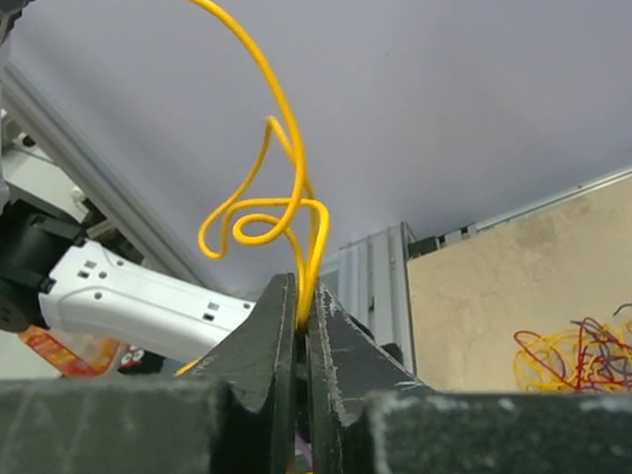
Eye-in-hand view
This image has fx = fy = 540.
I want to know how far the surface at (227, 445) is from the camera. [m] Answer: 0.040 metres
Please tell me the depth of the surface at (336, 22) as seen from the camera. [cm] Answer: 55.4 centimetres
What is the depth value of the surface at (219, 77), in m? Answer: 0.600 metres
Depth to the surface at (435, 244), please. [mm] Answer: 680 millimetres
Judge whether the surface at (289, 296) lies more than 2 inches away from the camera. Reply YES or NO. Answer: YES
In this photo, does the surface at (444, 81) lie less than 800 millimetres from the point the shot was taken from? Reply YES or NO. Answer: YES
